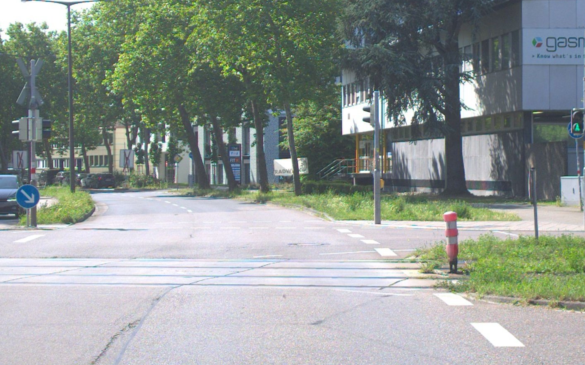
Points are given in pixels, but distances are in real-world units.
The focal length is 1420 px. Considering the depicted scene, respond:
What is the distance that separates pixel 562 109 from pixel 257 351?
4973 cm

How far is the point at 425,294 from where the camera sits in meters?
16.2

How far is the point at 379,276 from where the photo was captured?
19027mm

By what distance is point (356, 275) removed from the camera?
1956 cm

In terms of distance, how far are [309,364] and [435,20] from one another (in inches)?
1954

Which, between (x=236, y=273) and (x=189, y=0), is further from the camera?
(x=189, y=0)

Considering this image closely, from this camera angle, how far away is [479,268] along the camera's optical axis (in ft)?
63.3

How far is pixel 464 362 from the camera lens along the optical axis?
34.5ft

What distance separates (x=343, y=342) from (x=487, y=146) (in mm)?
57577

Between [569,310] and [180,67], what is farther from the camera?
[180,67]

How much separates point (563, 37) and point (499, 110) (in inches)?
242

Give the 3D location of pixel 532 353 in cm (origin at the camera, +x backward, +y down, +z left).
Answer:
(-1099, 132, -186)

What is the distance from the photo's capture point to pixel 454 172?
246 feet

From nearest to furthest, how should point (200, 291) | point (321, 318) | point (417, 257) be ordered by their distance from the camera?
point (321, 318) → point (200, 291) → point (417, 257)

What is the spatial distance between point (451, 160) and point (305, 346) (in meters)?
64.4

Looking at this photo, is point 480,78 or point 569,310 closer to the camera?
point 569,310

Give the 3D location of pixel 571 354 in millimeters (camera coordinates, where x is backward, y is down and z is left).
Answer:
(-11005, 1329, -2168)

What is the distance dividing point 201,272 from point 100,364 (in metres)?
9.54

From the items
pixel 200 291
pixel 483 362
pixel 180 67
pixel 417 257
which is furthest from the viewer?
pixel 180 67

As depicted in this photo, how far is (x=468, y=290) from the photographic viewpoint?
16.0 metres

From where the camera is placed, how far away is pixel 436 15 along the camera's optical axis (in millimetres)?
59153

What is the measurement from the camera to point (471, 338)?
1198 cm

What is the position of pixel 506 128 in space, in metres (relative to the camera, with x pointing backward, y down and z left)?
(-65.48, -2.49, -9.88)
